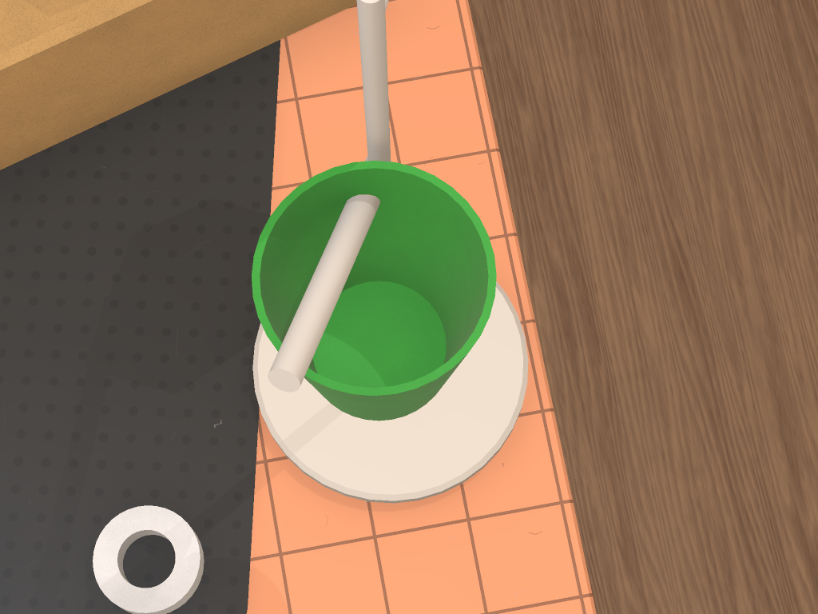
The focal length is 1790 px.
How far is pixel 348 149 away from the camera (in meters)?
1.073

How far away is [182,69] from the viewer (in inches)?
41.84

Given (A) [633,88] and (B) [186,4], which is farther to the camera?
(A) [633,88]

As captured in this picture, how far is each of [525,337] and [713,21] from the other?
1144 millimetres

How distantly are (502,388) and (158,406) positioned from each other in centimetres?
19.8

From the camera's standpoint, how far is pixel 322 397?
3.334 ft

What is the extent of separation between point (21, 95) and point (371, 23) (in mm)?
474

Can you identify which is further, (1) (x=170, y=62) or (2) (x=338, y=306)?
(1) (x=170, y=62)

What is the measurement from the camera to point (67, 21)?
1090 millimetres

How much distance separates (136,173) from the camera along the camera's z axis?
3.501ft

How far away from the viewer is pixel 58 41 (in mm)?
960

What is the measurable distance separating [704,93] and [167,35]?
115.1cm

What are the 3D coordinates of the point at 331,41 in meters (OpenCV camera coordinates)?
(-0.047, -0.162, 1.092)

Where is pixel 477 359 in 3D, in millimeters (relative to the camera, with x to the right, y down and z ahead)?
(39, 30, 1022)

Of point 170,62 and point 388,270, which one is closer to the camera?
point 388,270

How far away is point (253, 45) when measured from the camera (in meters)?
1.080

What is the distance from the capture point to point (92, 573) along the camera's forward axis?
1004 millimetres

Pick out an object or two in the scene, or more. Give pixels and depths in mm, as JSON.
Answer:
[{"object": "cup", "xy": [389, 288], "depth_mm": 761}]
